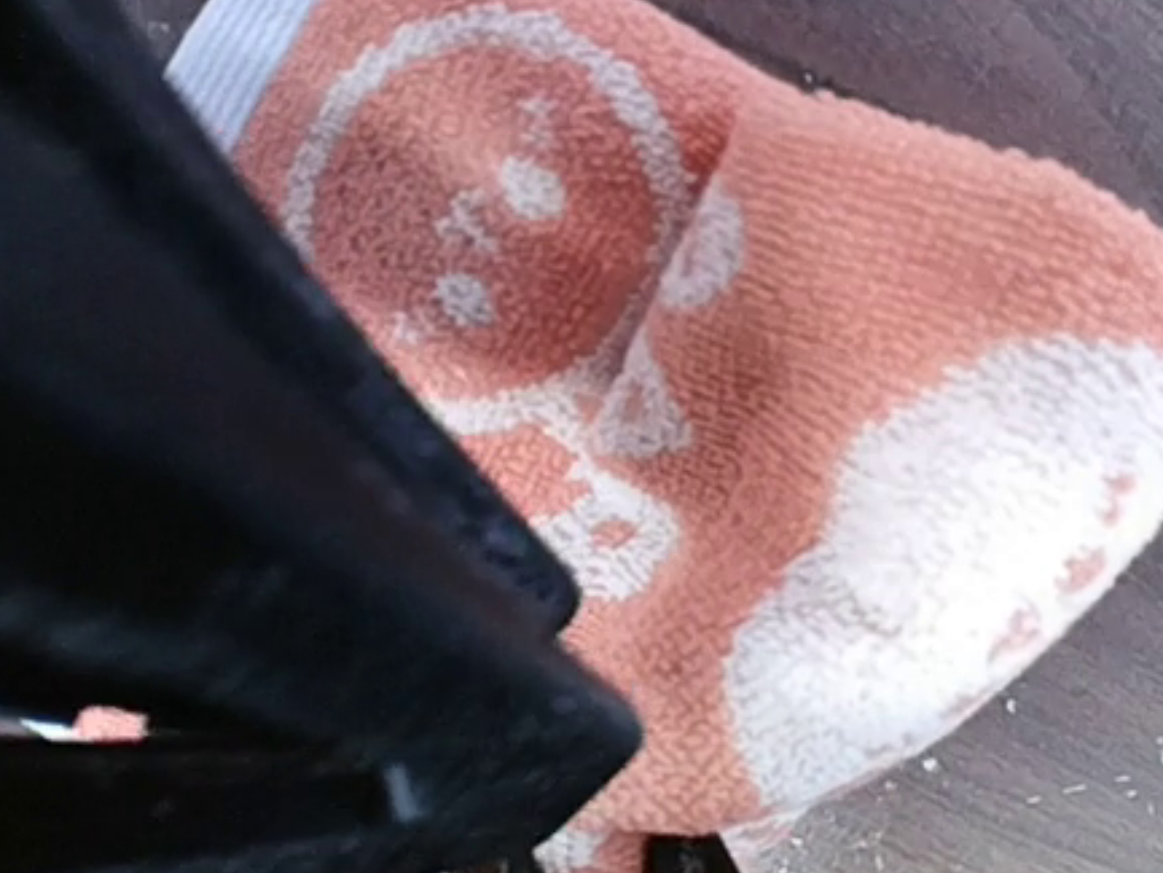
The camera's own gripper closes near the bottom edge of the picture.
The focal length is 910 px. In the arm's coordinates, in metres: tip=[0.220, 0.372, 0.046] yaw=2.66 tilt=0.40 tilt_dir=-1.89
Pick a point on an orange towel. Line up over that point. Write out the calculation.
Orange towel: pixel (844, 390)
Where the gripper would land: (595, 831)
Error right in the image ≈ 0.022 m
Error up in the image ≈ 0.050 m
Image right, in the arm's axes = (cos(yaw), sin(yaw)) = (cos(2.66), sin(2.66)) = (-0.886, 0.463)
Image up, in the arm's axes = (-sin(yaw), cos(yaw)) = (-0.463, -0.886)
Move = error right · image right + error up · image up = 0.022 · (-0.886, 0.463) + 0.050 · (-0.463, -0.886) = (-0.043, -0.034) m
Goal = tip + move = (0.220, 0.372) + (-0.043, -0.034) = (0.177, 0.338) m
Length of the move = √((-0.043)² + (-0.034)²) = 0.055 m
Lined up to begin with (within 0.02 m)? 0.055 ≥ 0.02, so no
